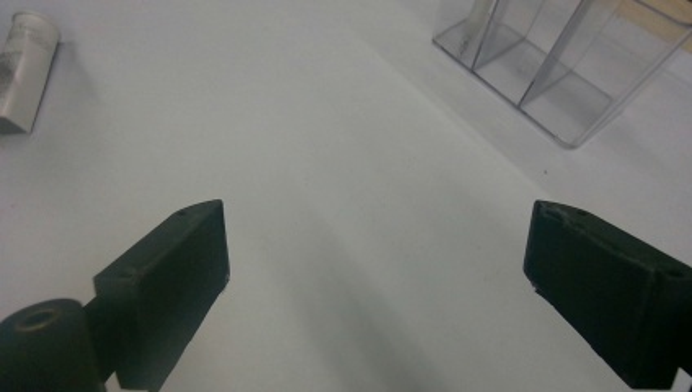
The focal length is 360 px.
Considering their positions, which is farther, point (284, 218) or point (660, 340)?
point (284, 218)

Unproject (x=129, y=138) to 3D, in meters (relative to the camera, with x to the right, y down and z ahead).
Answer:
(-0.138, -0.037, 0.227)

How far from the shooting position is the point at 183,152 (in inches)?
8.68

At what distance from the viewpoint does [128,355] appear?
0.06 meters

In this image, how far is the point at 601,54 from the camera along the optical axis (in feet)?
0.57

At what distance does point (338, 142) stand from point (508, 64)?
0.12m

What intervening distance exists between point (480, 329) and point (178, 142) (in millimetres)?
204

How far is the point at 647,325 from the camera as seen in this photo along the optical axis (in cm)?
6.4

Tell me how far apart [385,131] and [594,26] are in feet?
0.38

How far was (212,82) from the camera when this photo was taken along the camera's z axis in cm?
24.7

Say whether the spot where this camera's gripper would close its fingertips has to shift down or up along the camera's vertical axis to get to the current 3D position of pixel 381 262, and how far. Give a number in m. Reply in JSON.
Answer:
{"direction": "down", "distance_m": 0.029}

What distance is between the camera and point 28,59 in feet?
0.77

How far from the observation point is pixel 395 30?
268mm

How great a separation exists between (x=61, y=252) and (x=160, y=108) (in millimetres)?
105

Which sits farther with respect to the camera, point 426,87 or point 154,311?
point 426,87

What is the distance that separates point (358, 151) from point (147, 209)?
128mm

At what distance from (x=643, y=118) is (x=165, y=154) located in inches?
12.03

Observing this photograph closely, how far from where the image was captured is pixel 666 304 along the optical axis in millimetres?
62

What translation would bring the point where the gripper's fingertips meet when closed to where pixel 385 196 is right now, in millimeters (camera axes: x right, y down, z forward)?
(15, -6, 92)

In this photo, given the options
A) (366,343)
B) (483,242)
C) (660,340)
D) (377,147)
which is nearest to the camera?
(660,340)

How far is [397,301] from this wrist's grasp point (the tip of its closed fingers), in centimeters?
8.2

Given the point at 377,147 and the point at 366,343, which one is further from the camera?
the point at 377,147

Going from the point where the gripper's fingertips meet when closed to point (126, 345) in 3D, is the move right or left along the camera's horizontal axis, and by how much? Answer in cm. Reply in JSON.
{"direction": "left", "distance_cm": 4.8}

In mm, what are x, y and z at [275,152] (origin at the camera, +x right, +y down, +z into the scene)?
(-43, -26, 219)

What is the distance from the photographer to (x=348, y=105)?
9.27 inches

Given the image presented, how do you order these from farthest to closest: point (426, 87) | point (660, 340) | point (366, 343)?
point (426, 87) > point (366, 343) > point (660, 340)

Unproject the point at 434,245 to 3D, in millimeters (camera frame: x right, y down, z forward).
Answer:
(48, 27, 190)
